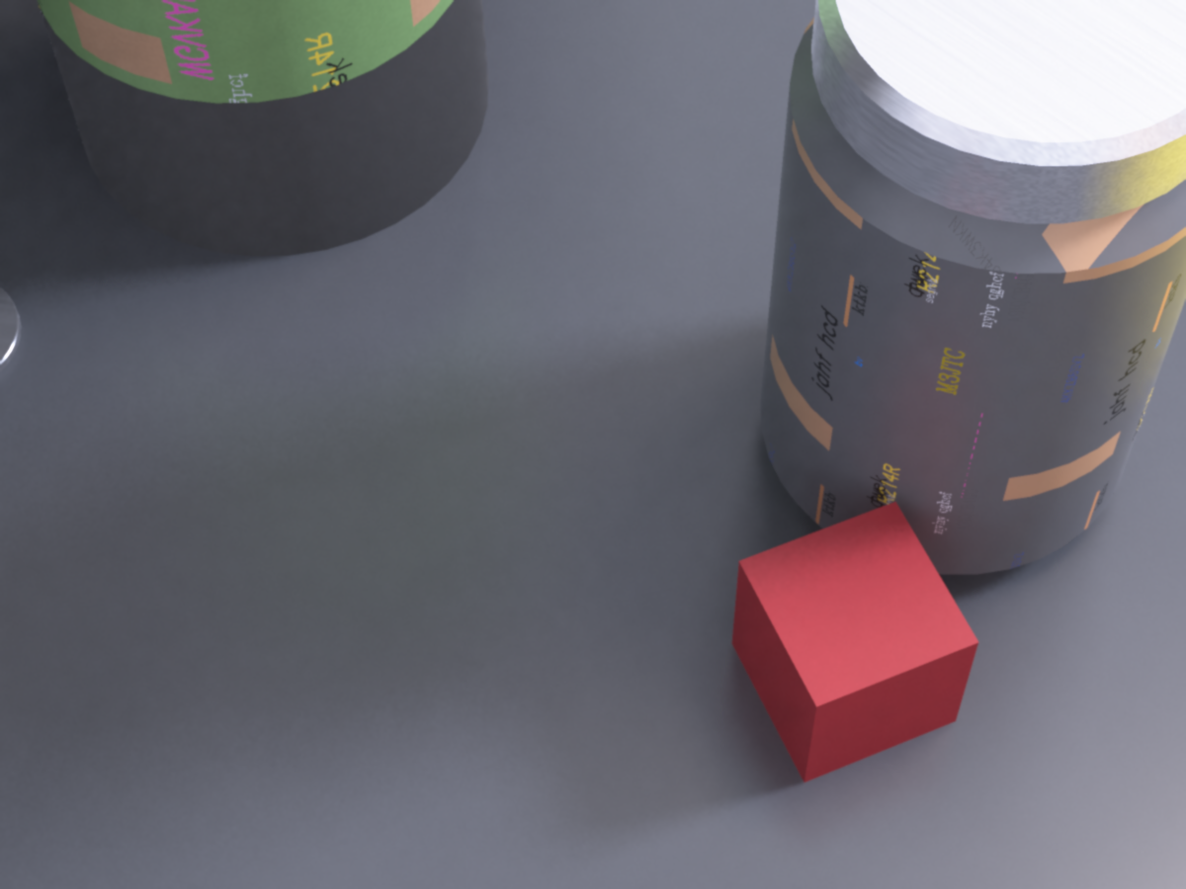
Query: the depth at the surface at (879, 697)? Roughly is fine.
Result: 31 centimetres
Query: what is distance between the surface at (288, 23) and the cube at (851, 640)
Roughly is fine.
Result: 13 centimetres
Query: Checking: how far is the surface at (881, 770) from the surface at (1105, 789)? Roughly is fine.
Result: 3 centimetres
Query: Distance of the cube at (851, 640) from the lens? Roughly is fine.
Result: 31 centimetres
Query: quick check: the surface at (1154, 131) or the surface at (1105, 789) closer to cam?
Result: the surface at (1154, 131)
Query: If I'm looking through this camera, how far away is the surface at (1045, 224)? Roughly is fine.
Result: 27 centimetres
